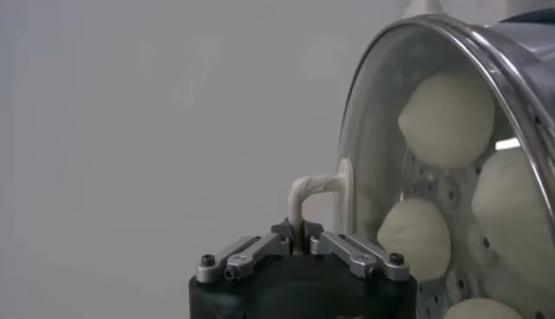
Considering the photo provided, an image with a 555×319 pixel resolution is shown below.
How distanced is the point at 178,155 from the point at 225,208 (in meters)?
0.12

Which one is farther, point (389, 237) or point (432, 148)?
point (389, 237)

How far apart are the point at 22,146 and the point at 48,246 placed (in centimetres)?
17.7

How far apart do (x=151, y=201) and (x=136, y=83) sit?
211 millimetres

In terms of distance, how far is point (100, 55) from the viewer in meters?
0.51

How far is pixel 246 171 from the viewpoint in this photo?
49.6 centimetres

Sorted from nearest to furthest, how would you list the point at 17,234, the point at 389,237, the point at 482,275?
1. the point at 482,275
2. the point at 389,237
3. the point at 17,234

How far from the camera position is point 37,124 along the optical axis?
0.49m

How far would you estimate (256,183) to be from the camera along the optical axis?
493 mm

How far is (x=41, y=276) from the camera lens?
45.0 cm

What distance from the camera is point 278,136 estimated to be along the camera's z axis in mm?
508

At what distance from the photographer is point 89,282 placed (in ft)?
1.48

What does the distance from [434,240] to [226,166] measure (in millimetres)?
346

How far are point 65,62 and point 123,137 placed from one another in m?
0.18

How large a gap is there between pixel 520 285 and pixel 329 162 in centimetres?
34.5

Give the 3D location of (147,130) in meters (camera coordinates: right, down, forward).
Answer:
(-0.227, -0.052, 0.492)

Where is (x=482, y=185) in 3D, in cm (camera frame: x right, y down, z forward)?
(10.5, 1.3, 14.6)

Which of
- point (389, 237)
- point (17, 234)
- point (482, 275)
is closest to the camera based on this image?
point (482, 275)

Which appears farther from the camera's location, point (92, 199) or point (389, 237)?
point (92, 199)

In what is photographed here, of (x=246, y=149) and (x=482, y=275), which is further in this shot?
(x=246, y=149)

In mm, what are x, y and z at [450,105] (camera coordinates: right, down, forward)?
(128, -41, 211)

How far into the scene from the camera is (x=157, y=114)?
1.636 feet

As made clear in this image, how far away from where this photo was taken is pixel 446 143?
204mm
